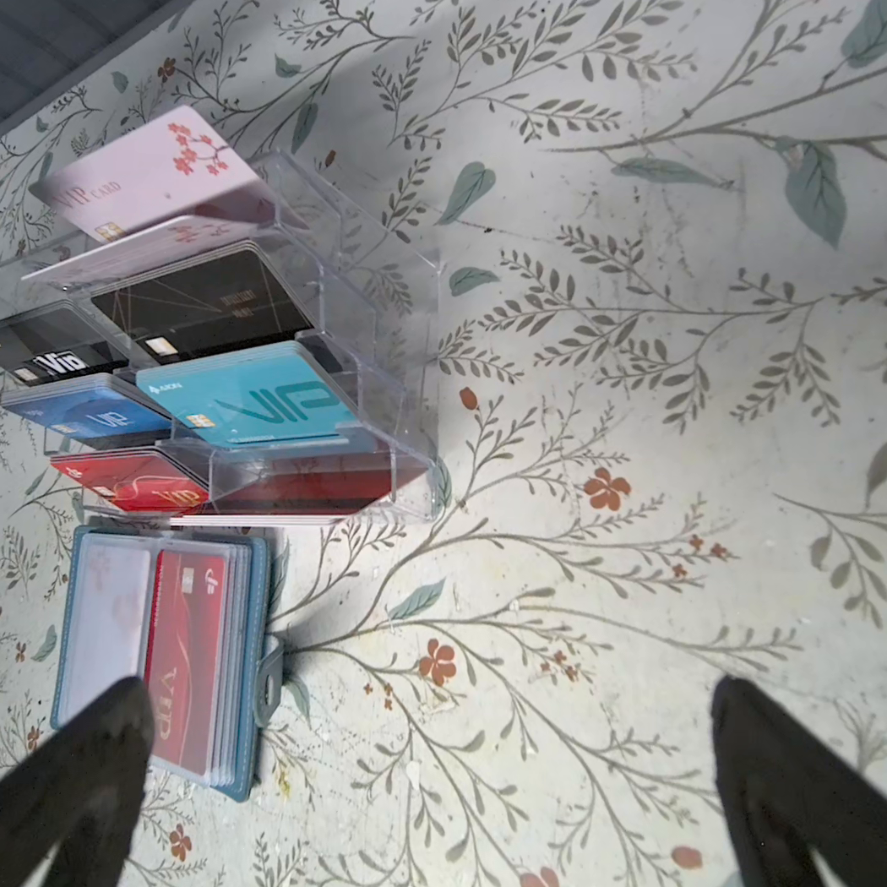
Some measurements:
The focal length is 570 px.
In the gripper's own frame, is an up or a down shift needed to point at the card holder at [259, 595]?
down

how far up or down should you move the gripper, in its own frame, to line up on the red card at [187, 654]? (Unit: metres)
down: 0.136 metres

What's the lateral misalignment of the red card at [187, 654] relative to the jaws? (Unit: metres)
left: 0.113 metres

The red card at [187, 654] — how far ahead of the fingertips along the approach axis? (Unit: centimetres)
12.4 centimetres

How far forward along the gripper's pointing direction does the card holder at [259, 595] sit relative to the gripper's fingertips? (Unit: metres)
0.131 metres

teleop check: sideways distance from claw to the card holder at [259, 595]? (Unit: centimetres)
left: 7.8 centimetres

